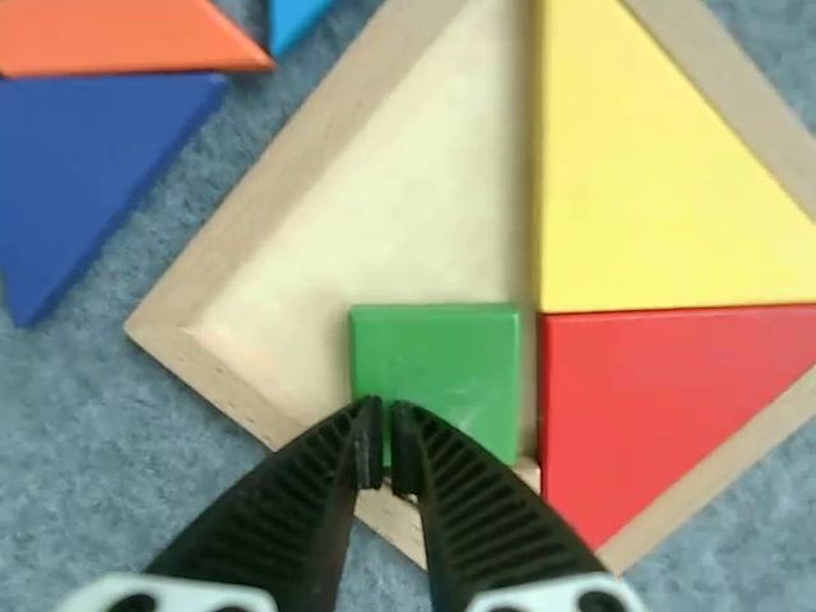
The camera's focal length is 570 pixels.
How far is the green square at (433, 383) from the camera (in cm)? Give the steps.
Actual size ≈ 3.4 cm
Opposite edges: (352, 383), (519, 383)
Size in the image = 519 − 352 = 167 px
Depth = focal length × actual size / size in the image = 570 × 3.4 / 167 = 11.6 cm
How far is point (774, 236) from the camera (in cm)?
11.1
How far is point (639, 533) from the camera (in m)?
0.128
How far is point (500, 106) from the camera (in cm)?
11.0
